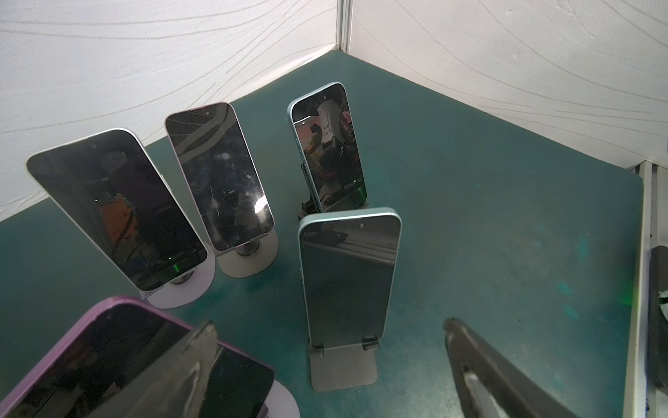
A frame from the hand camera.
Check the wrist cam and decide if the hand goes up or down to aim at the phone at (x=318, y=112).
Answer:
Direction: up.
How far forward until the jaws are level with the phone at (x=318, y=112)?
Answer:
Around 184 mm to go.
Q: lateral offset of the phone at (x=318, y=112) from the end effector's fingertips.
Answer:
8 mm to the left or so.
